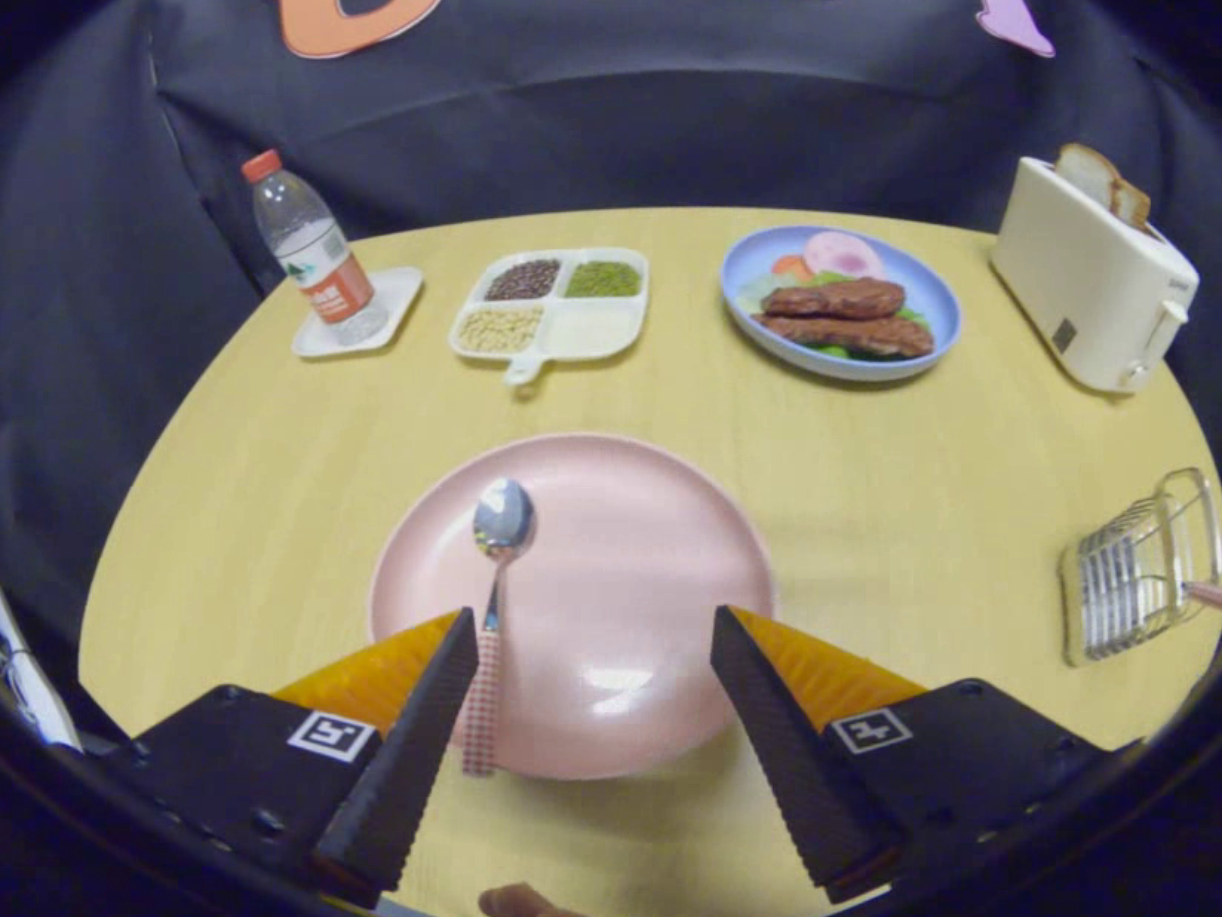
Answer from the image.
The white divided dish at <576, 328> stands 22 millimeters high.
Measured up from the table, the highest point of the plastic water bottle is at 229 millimeters.
